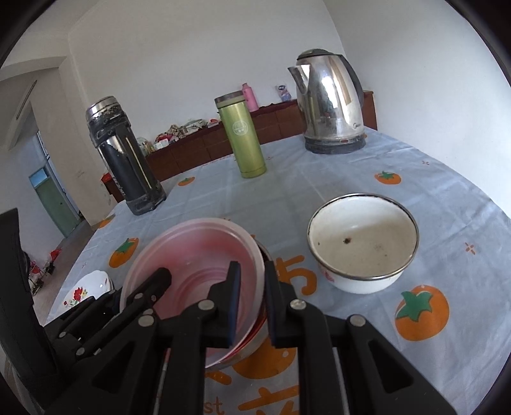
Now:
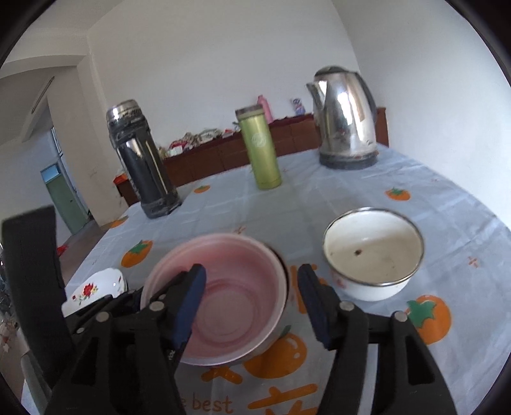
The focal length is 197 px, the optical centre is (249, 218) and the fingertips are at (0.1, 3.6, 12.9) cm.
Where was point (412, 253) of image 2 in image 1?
[405, 240]
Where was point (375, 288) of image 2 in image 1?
[365, 281]
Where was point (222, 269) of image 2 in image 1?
[202, 258]
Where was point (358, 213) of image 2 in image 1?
[345, 199]
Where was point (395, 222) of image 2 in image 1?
[386, 208]
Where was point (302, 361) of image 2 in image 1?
[291, 360]
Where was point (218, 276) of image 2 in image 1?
[199, 267]
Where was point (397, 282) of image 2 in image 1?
[390, 275]
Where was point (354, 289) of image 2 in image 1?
[343, 282]
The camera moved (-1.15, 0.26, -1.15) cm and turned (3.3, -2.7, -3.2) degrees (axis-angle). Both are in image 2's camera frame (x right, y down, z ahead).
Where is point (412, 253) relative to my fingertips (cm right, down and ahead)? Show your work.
Match in image 1: (405, 240)
Lens distortion: too large to triangulate
Depth ≈ 13.6 cm
Right of the camera ≈ 15.4 cm
Down from the camera ≈ 3.3 cm
Offset = (right, down, depth) - fingertips = (15.4, 3.3, 13.6) - (0.1, 3.6, 12.9) = (15.3, -0.3, 0.7) cm
Between the fingers? no
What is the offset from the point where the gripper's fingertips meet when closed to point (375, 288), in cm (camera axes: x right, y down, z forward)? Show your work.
Match in image 1: (365, 281)
Lens distortion: too large to triangulate
Depth ≈ 12.1 cm
Right of the camera ≈ 9.6 cm
Down from the camera ≈ 5.3 cm
Offset = (right, down, depth) - fingertips = (9.6, 5.3, 12.1) - (0.1, 3.6, 12.9) = (9.5, 1.7, -0.8) cm
Between the fingers? no
